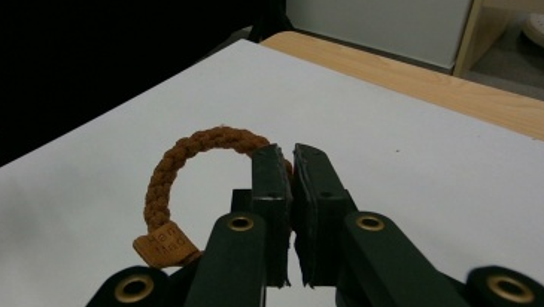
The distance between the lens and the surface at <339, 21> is 60.9 inches.
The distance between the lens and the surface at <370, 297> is 2.2 inches.
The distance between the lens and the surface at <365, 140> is 12.6 inches.
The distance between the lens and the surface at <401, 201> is 10.4 inches.
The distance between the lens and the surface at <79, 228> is 11.1 inches.
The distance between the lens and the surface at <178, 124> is 14.9 inches.
